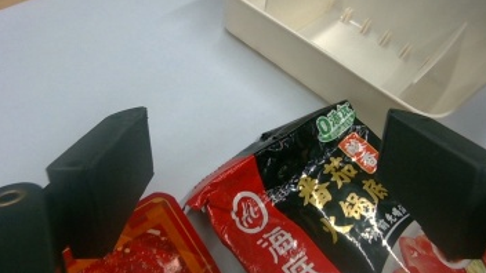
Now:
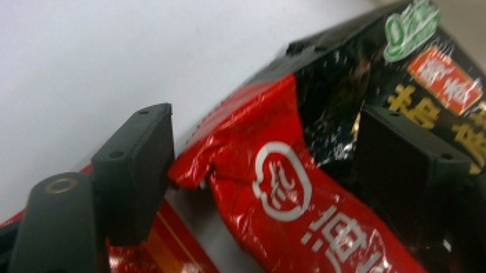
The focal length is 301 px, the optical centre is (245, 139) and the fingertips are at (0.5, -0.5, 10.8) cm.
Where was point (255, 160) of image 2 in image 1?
[233, 199]
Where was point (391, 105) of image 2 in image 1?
[325, 169]
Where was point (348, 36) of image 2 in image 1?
[290, 130]
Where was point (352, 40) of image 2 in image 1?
[292, 133]
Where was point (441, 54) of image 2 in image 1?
[359, 136]
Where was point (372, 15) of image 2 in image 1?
[309, 117]
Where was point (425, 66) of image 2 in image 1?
[349, 144]
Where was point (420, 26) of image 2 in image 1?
[342, 121]
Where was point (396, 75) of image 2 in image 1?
[329, 150]
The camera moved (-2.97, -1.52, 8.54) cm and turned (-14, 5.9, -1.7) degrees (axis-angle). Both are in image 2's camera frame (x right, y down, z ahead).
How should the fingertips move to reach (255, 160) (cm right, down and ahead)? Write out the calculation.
Match in image 1: (233, 199)
Lens distortion: small
With the camera's turn undone = (233, 199) rotated by (14, -5.9, 1.7) degrees = (201, 124)
Parallax in x = 201 - 255 = -54 px
Pixels from centre = 201 - 245 = -44 px
Depth = (focal length · move right - pixels from centre · move ahead) / parallax = (301 · (-2.97) - (-44) · 8.54) / (-54) = (-893.97 - (-375.76)) / (-54) = -518.21 / (-54) = 9.6 cm
Right of the camera = (x - centre x) · depth / focal length = (255 - 245) · 9.6 / 301 = 0.3 cm
Down from the camera = (y - centre y) · depth / focal length = (160 - 139) · 9.6 / 301 = 0.7 cm
Offset = (right, down, depth) - fingertips = (0.3, 0.7, 9.6) - (0.5, -0.5, 10.8) = (-0.2, 1.2, -1.2) cm
Between the fingers? yes
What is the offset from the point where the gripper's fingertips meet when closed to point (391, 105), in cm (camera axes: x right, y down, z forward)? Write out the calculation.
Match in image 1: (325, 169)
Lens distortion: small
With the camera's turn undone = (325, 169) rotated by (14, -5.9, 1.7) degrees = (293, 97)
Parallax in x = 293 - 391 = -98 px
Pixels from centre = 293 - 245 = 48 px
Depth = (focal length · move right - pixels from centre · move ahead) / parallax = (301 · (-2.97) - 48 · 8.54) / (-98) = (-893.97 - 409.92) / (-98) = -1303.89 / (-98) = 13.3 cm
Right of the camera = (x - centre x) · depth / focal length = (391 - 245) · 13.3 / 301 = 6.5 cm
Down from the camera = (y - centre y) · depth / focal length = (105 - 139) · 13.3 / 301 = -1.5 cm
Offset = (right, down, depth) - fingertips = (6.5, -1.5, 13.3) - (0.5, -0.5, 10.8) = (6.0, -1.0, 2.5) cm
Between the fingers? no
